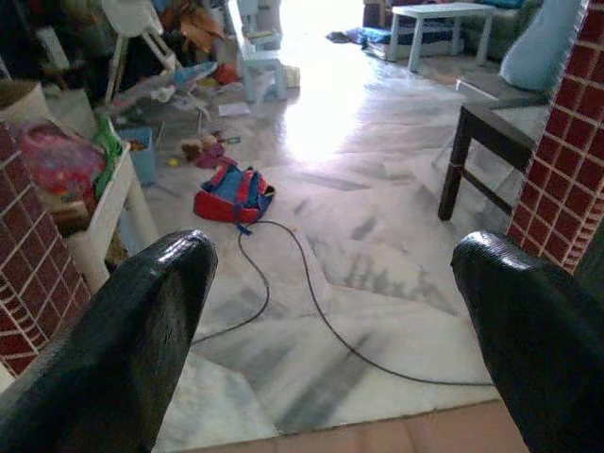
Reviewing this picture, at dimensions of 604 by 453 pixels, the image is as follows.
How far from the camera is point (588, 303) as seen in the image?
6.4 cm

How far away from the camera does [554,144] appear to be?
0.64 meters

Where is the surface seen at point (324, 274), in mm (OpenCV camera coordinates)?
(68, 154, 1146)

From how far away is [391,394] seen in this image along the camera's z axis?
0.85 metres

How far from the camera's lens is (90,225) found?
0.75m

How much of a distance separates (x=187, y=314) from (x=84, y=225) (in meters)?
0.78

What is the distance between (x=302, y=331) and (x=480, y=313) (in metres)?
0.93

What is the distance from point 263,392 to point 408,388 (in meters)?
0.32

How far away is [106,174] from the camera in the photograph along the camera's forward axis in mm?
890

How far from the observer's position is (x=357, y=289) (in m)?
1.09

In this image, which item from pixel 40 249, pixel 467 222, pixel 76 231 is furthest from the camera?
pixel 467 222

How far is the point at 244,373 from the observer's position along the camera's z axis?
89.8 centimetres

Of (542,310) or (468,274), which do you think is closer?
(542,310)

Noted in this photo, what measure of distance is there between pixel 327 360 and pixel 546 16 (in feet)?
4.13

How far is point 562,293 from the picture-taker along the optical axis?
0.218 ft

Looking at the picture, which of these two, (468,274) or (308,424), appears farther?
(308,424)

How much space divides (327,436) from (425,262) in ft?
1.92

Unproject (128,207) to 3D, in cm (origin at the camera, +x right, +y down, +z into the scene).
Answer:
(-47.9, -4.3, 106.2)

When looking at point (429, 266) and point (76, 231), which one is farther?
point (429, 266)

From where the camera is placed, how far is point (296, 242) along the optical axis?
1.27 m

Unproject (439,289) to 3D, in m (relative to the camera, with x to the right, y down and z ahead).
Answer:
(0.387, 0.187, 1.076)

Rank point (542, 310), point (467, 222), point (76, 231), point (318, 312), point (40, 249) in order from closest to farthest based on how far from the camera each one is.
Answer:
point (542, 310)
point (40, 249)
point (76, 231)
point (318, 312)
point (467, 222)

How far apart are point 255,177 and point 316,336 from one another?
76.1 cm
